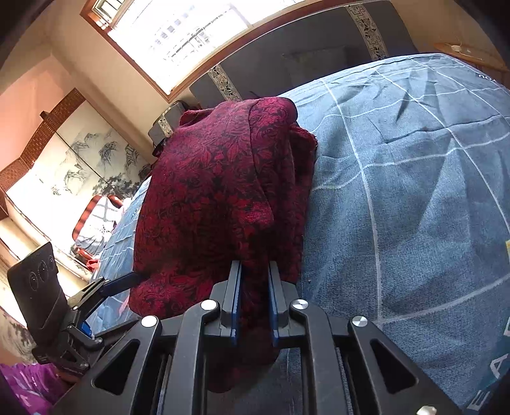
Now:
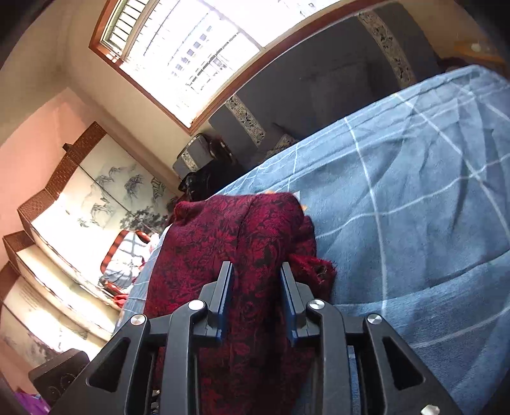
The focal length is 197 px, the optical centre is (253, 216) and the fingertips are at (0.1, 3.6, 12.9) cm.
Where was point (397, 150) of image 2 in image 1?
[359, 91]
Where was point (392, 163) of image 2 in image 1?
[354, 97]
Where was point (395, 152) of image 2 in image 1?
[357, 92]
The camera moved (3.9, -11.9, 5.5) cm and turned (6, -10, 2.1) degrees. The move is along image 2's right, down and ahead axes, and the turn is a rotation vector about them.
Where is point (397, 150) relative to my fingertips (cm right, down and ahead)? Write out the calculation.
In image 1: (359, 91)
Lens distortion: too large to triangulate
Estimated depth ~ 18.9 cm
Right of the camera ~ 18.2 cm
Down from the camera ~ -8.3 cm
From the fingertips = (right, down, depth) - fingertips = (18.2, -8.3, 18.9) - (0.1, 3.6, 12.9) = (18.1, -11.9, 6.0) cm
If I closed now, would that point be between the fingertips? no
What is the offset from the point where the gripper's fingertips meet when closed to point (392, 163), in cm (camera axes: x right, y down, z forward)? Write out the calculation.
In image 1: (354, 97)
Lens distortion: too large to triangulate
Estimated depth ~ 18.5 cm
Right of the camera ~ 16.6 cm
Down from the camera ~ -6.3 cm
From the fingertips = (right, down, depth) - fingertips = (16.6, -6.3, 18.5) - (0.1, 3.6, 12.9) = (16.5, -9.9, 5.6) cm
If I closed now, would that point be between the fingertips? no
